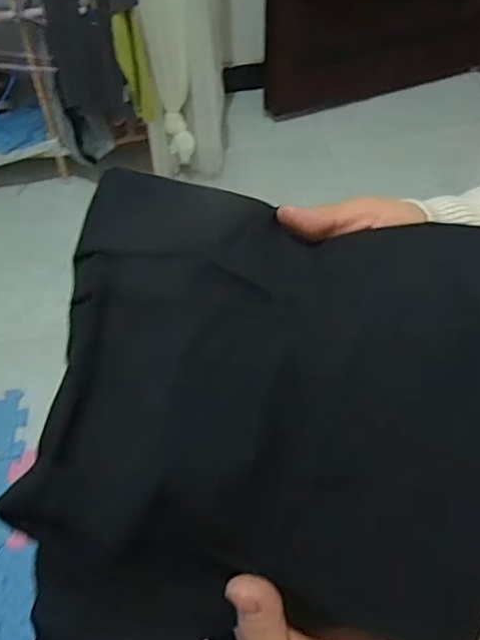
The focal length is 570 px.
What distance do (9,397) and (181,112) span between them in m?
0.814

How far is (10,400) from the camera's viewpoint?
1155 millimetres

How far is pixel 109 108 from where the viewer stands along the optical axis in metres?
1.410

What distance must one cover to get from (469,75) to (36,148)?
1458mm

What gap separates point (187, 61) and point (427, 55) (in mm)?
959

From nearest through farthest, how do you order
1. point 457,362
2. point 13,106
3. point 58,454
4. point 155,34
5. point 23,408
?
point 58,454 → point 457,362 → point 23,408 → point 155,34 → point 13,106

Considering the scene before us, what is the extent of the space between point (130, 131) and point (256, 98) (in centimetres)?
53.6

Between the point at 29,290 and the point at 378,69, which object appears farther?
the point at 378,69

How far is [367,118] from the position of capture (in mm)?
1782

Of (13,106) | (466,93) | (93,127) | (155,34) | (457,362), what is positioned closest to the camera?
(457,362)

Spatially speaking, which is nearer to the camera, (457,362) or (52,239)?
(457,362)

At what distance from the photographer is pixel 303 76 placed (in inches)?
74.10

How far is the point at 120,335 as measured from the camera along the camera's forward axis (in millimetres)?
258

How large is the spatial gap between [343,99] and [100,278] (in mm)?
1922

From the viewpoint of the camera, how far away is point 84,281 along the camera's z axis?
10.05 inches

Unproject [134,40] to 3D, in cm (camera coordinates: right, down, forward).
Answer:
(-21.9, -58.3, 112.4)

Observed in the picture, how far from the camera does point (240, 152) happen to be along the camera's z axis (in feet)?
5.603

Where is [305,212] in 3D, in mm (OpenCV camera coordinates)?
(34, -58, 295)

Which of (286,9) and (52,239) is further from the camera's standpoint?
(286,9)

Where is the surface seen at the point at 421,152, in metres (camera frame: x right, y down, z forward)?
(0.556, -0.525, 1.735)

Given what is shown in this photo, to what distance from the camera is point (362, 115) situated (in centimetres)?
178.8

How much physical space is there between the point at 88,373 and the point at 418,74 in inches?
80.63

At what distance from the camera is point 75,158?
4.878 ft
